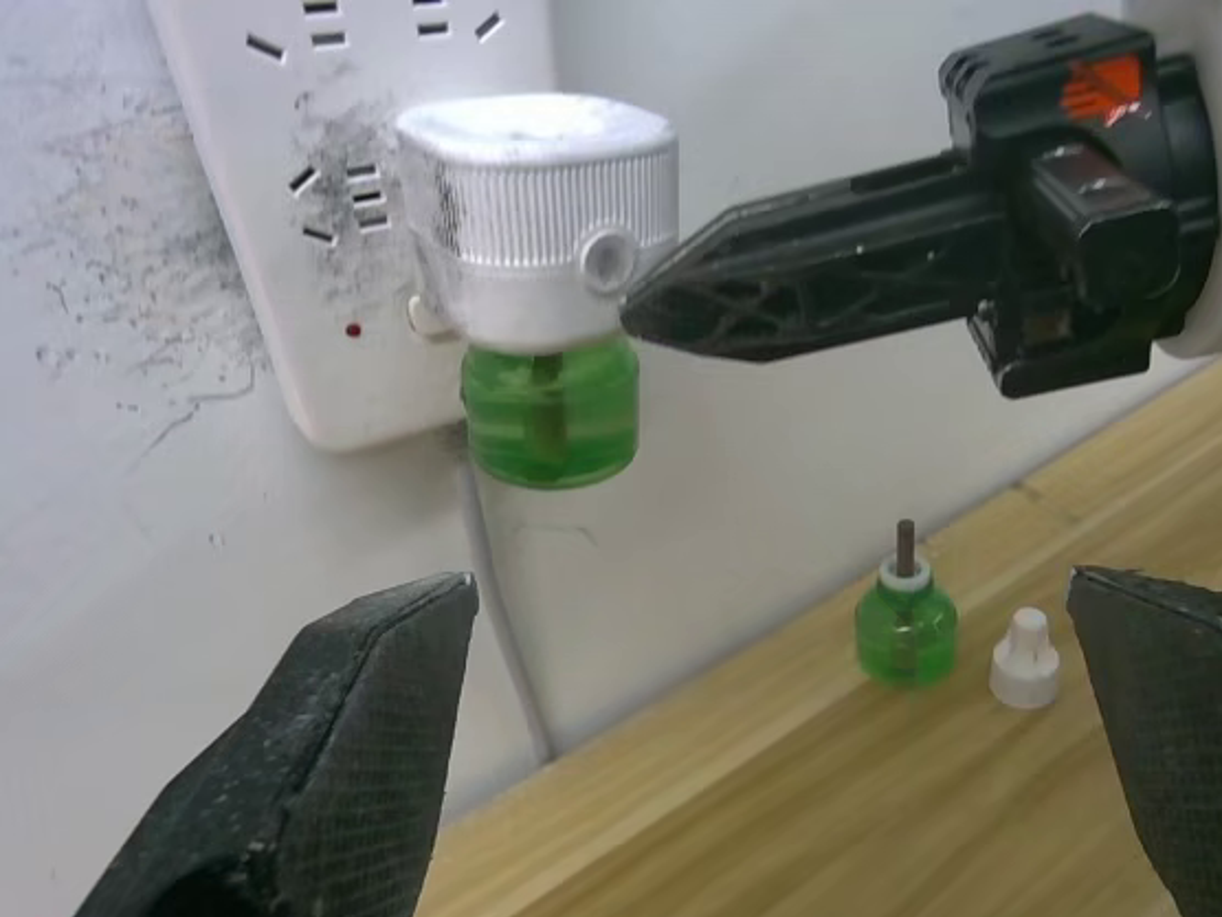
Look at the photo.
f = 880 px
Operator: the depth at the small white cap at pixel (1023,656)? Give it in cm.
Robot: 35.9 cm
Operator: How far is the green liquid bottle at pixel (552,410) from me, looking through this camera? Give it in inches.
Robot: 7.8 in
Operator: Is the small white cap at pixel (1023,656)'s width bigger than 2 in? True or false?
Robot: False
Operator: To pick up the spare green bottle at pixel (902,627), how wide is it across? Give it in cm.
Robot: 4.0 cm
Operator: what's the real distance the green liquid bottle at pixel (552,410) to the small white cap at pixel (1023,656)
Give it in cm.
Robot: 24.5 cm
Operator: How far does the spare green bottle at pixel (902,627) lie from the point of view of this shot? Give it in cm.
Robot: 37.1 cm
